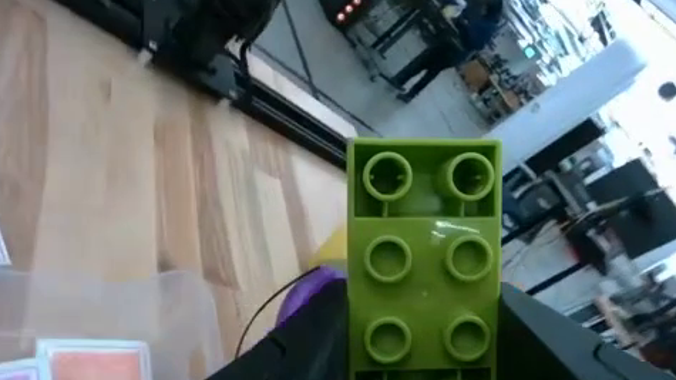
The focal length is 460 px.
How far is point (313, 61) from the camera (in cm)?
386.9
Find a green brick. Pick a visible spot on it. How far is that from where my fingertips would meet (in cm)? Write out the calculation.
Where the fingertips would meet: pixel (422, 299), depth ≈ 10.9 cm
Green brick: pixel (423, 182), depth ≈ 9.7 cm
Forward = object depth - fingertip depth = 9.7 - 10.9 = -1.2 cm
Right of the fingertips ≈ -0.1 cm
Down from the fingertips ≈ -2.6 cm
Total distance = √(forward² + right² + down²) = √((-1.2)² + (-0.1)² + (-2.6)²) = 2.9 cm
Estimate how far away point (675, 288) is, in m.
3.449
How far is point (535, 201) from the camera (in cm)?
388.3
